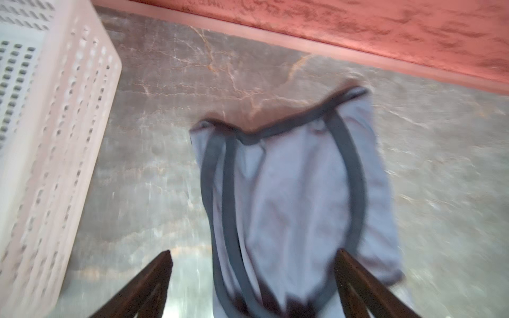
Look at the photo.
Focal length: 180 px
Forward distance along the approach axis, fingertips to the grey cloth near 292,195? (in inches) 4.5 in
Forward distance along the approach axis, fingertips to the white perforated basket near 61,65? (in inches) 3.5 in
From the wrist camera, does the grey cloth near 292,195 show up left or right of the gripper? Right
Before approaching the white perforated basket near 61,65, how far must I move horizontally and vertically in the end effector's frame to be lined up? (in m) Left by 0.147 m, then up by 0.085 m
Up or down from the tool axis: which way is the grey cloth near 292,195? Down
